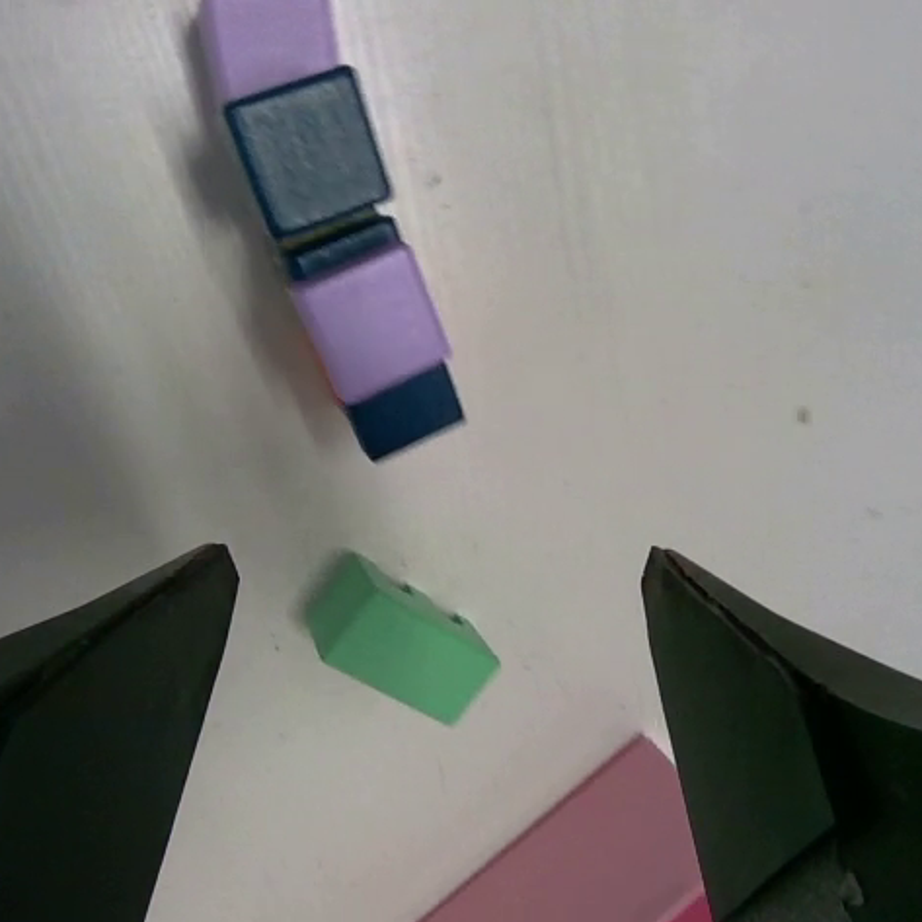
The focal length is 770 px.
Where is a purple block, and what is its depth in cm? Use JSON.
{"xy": [367, 312], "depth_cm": 18.1}
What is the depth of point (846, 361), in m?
0.322
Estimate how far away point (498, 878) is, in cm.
33.0
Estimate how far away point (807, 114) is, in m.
0.276
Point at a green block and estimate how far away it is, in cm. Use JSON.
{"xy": [377, 628], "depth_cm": 24.5}
